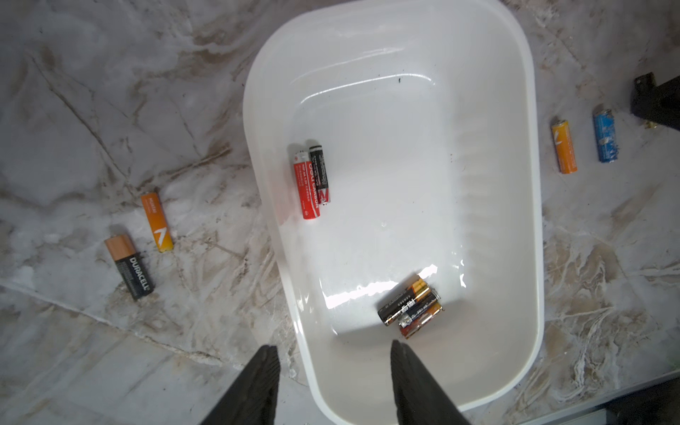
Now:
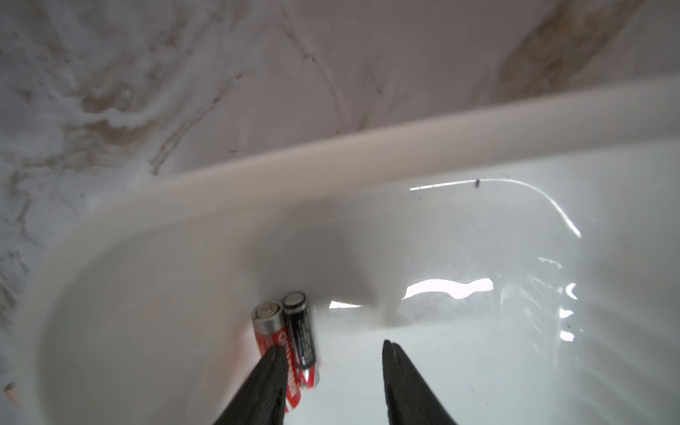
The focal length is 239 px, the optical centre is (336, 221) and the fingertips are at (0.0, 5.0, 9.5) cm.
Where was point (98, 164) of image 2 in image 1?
[198, 75]
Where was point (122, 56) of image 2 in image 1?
[222, 15]
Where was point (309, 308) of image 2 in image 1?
[323, 154]
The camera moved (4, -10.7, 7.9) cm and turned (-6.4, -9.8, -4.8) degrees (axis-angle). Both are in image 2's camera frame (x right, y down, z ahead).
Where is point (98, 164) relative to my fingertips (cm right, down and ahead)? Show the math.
In image 1: (198, 75)
Lens distortion: small
Corrected for the turn = (198, 75) rotated by (6.4, 9.8, 4.8) degrees = (253, 39)
Disparity in x = 253 - 98 = 155 px
Pixels from centre = 253 - 336 = -83 px
Depth = (focal length * move right - pixels from centre * move ahead) / disparity = (239 * 4 - (-83) * 7.9) / 155 = (956 - (-655.7)) / 155 = 1611.7 / 155 = 10.4 cm
Right of the camera: about -10.4 cm
Down from the camera: about -2.3 cm
Offset = (right, down, depth) - fingertips = (-10.4, -2.3, 10.4) - (0.0, 5.0, 9.5) = (-10.4, -7.3, 0.9) cm
Is that point where the fingertips would close? no
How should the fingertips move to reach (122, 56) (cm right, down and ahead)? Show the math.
In image 1: (222, 15)
Lens distortion: small
Corrected for the turn = (222, 15) rotated by (6.4, 9.8, 4.8) degrees = (278, -29)
Disparity in x = 278 - 122 = 156 px
Pixels from centre = 278 - 336 = -58 px
Depth = (focal length * move right - pixels from centre * move ahead) / disparity = (239 * 4 - (-58) * 7.9) / 156 = (956 - (-458.2)) / 156 = 1414.2 / 156 = 9.1 cm
Right of the camera: about -8.2 cm
Down from the camera: about -5.9 cm
Offset = (right, down, depth) - fingertips = (-8.2, -5.9, 9.1) - (0.0, 5.0, 9.5) = (-8.2, -10.9, -0.4) cm
Is that point where the fingertips would close? no
